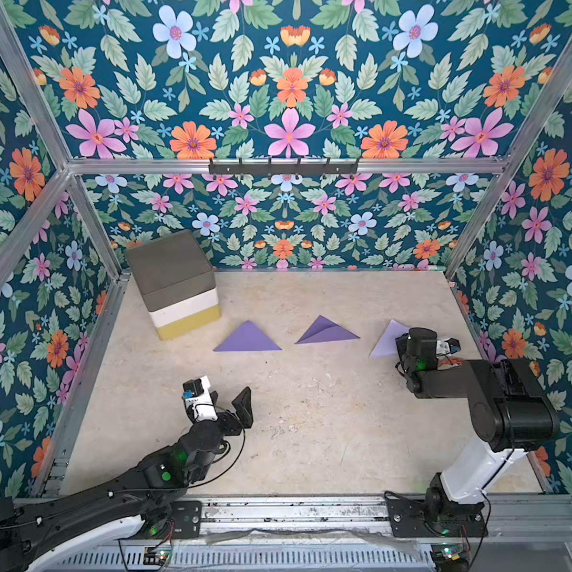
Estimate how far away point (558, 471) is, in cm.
81.3
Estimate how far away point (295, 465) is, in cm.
82.8
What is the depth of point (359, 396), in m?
0.940
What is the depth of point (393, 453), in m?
0.845
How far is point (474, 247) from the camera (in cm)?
113.6
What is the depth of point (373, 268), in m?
1.282
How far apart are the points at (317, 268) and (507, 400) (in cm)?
81.4
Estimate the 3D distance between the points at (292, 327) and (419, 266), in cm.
54.6
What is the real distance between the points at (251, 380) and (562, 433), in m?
0.746
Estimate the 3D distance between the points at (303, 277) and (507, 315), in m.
0.609
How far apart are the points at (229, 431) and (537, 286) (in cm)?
83.9
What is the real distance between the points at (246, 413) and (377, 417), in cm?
38.2
